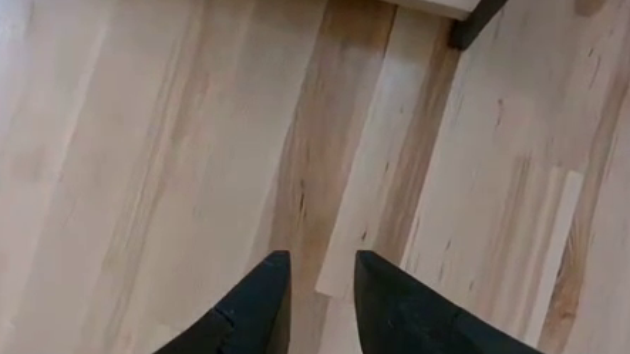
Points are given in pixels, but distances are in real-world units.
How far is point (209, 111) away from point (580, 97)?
22.4 centimetres

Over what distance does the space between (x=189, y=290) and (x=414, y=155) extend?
16.0cm

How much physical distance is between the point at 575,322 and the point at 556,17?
0.594ft

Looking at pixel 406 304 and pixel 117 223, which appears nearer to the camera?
pixel 406 304

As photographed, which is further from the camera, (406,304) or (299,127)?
(299,127)

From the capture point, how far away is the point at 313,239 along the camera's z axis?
27.9cm

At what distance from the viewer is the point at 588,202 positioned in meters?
0.277

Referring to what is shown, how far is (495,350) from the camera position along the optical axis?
0.064m

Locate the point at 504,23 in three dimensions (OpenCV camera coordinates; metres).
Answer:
(0.115, -0.093, 0.290)

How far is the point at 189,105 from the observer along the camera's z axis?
0.948 ft

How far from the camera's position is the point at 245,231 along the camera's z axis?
11.02 inches

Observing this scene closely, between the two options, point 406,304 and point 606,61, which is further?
point 606,61

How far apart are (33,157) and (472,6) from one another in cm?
27.9

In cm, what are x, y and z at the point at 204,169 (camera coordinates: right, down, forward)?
(-7.0, -0.4, 28.5)

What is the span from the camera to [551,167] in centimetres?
28.0

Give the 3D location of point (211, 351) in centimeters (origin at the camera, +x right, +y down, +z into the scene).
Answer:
(-1.4, 2.3, 5.9)

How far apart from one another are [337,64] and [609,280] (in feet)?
0.666

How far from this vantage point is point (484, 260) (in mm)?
275

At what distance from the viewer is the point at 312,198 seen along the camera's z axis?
28.1 centimetres

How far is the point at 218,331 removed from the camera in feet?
0.214

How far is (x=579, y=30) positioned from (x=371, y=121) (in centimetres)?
13.6
